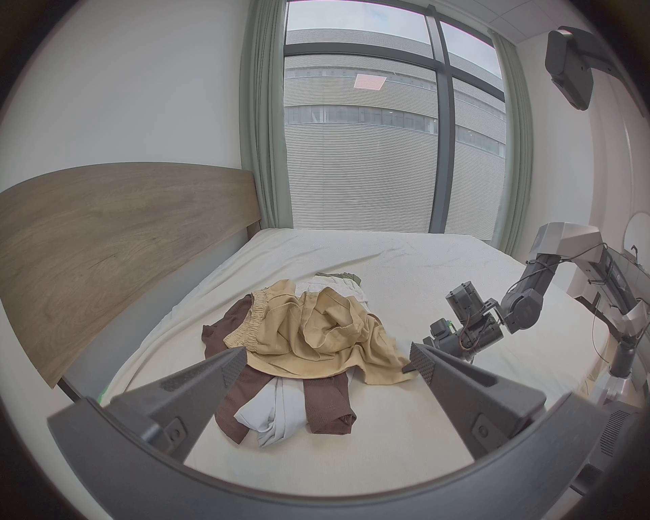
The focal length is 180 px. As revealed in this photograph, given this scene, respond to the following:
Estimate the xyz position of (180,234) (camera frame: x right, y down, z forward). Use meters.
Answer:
(-0.544, -0.096, 0.544)

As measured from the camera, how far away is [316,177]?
54.59 inches

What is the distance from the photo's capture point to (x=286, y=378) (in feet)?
0.915

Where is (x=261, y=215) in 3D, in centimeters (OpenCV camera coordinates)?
(-51.1, -36.5, 135.0)

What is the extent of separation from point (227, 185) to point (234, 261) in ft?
1.506

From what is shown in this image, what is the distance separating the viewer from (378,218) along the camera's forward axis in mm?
1519

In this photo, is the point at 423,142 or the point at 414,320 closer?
the point at 414,320

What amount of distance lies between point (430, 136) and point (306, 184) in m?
1.224

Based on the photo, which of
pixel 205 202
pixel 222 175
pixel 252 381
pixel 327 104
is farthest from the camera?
pixel 327 104

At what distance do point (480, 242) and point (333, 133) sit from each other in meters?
1.562

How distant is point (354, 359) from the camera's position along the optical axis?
0.308 metres

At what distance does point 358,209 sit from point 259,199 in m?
0.831

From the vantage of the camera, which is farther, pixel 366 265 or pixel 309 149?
pixel 309 149

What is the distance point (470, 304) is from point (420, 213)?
1523 millimetres

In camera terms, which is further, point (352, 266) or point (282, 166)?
point (282, 166)

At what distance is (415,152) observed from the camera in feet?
4.245

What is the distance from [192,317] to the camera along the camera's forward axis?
42.6 cm

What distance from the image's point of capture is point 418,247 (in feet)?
3.416

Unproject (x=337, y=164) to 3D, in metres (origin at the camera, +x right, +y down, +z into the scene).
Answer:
(0.109, -0.802, 1.349)

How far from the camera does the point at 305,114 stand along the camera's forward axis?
1.183 metres

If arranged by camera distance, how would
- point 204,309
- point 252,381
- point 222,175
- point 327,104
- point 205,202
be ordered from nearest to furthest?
point 252,381, point 204,309, point 205,202, point 222,175, point 327,104

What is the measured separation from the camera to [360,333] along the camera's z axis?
1.133 feet

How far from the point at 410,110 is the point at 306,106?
90.4cm
